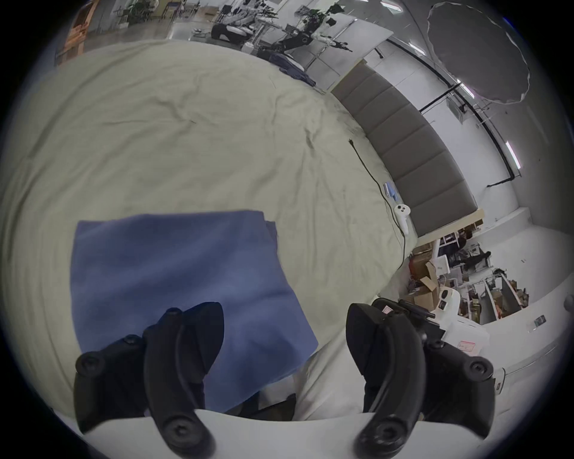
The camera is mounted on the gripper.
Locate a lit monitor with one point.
This image doesn't seem to have a lit monitor in it.
At which pixel can you see a padded grey headboard, and how far away, in inches?
(412, 160), 25.4 inches
